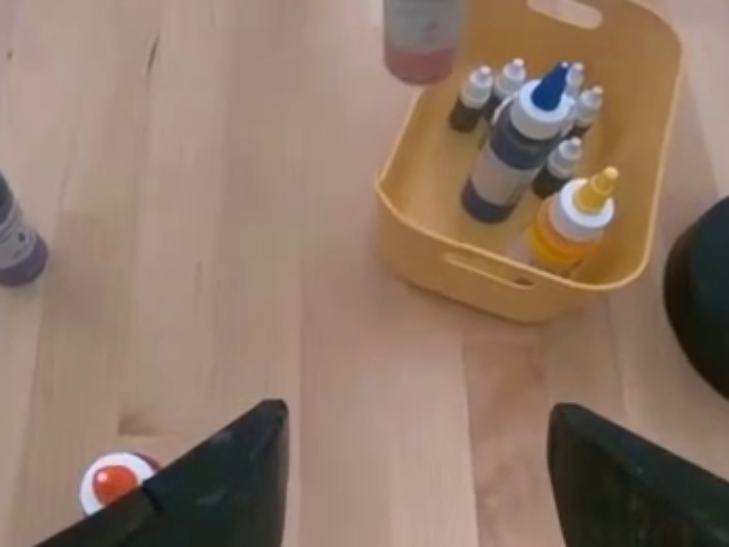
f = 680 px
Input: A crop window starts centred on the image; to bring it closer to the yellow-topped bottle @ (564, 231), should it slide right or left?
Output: Right
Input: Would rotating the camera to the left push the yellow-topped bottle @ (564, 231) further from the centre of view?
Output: Yes
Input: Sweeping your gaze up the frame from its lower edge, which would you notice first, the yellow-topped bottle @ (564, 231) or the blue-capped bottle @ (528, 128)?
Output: The yellow-topped bottle
